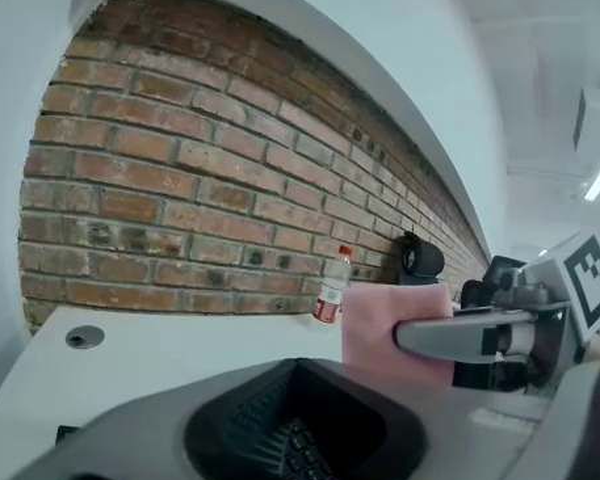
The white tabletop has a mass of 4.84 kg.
Query: camera to the spot at [110, 278] distance pls
I need it in cm. Return JSON.
Result: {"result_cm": 28.6}
Query: what is distance of the spot located at [384, 332] to the camera
I need it in cm. Return JSON.
Result: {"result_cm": 14.6}
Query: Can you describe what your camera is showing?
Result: A wide-angle view shows a white tabletop against a brick wall, with a red-capped bottle, a flat pink item by a grey gripper finger, and some black equipment to the right.
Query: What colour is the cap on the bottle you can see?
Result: Red
Query: Compute the depth of the spot at [130, 324] in camera coordinates. I need it in cm. Return JSON.
Result: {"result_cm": 27.6}
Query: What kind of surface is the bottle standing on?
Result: It is standing on a smooth white tabletop.
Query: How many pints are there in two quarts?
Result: Four pints
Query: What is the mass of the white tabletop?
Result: The white tabletop has a mass of 4.84 kg.
Query: Give me the range from the camera to the spot at [327, 366]. I need it in cm. Return JSON.
Result: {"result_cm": 9.3}
